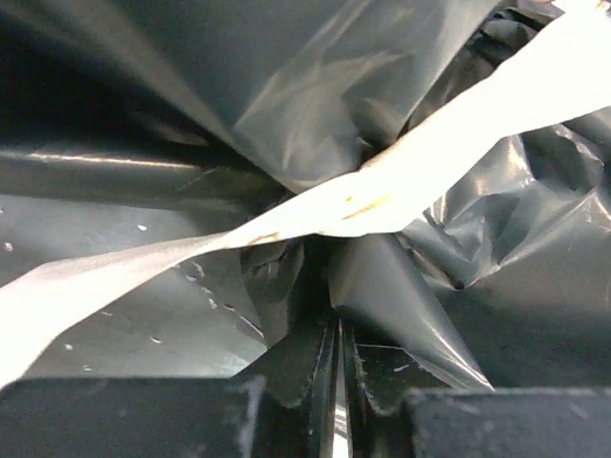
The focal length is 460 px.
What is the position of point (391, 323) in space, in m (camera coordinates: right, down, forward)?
(0.019, 0.021, 0.099)

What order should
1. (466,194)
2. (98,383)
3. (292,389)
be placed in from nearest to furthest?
(98,383) < (292,389) < (466,194)

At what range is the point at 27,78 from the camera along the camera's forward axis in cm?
9.1

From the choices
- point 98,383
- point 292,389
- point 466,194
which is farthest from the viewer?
point 466,194

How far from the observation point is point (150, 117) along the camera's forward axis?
0.10 meters

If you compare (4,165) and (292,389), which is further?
(4,165)

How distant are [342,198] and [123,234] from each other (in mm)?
52

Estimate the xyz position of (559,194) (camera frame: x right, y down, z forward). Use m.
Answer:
(0.076, -0.010, 0.132)

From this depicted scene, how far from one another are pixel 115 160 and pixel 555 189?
12.0 cm

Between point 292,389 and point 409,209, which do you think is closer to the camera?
point 292,389

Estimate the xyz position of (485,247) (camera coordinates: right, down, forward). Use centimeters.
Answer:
(5.4, 0.5, 13.3)

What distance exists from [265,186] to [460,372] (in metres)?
0.06

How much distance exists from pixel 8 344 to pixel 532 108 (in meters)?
0.12

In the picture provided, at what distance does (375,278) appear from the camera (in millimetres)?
104

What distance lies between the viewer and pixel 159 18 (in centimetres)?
8.0

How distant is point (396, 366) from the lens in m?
0.08

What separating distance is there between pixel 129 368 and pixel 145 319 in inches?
0.73

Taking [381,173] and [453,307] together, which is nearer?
[381,173]

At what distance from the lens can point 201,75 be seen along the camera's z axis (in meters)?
0.09

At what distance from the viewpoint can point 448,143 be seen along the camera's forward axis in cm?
9.7

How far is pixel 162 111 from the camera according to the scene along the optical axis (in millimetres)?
97

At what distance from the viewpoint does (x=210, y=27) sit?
0.08m
